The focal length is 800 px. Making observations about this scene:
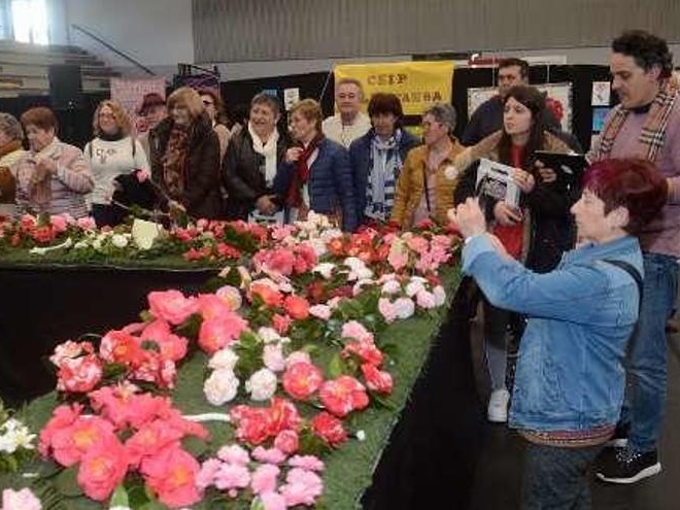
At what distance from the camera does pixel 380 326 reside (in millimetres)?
1943

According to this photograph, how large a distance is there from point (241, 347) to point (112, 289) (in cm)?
171

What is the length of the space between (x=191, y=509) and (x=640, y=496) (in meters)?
2.06

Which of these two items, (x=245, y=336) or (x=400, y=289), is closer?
(x=245, y=336)

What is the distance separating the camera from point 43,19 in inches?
693

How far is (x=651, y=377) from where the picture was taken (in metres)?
2.61

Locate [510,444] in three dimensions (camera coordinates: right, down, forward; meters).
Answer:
(0.66, 0.73, 3.11)

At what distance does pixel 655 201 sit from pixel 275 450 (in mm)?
991

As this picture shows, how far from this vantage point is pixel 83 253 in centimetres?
319

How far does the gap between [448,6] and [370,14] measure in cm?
151

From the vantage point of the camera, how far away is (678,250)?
98.2 inches

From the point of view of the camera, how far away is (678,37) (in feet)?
46.8

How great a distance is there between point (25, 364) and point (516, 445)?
2031mm

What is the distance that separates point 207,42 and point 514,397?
622 inches

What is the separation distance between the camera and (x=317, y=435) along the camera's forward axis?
128cm

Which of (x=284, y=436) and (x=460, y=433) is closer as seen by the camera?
(x=284, y=436)

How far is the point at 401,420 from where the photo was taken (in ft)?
4.98

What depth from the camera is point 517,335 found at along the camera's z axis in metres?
3.74

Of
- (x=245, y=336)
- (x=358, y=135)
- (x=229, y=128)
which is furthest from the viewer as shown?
(x=229, y=128)

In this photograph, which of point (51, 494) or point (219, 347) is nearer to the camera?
point (51, 494)

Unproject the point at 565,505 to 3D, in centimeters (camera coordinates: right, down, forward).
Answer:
(51, 57, 183)

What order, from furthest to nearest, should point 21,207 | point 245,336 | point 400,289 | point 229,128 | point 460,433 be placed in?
point 229,128 → point 21,207 → point 460,433 → point 400,289 → point 245,336

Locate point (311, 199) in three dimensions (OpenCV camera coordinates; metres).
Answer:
(-0.15, -0.29, 4.19)
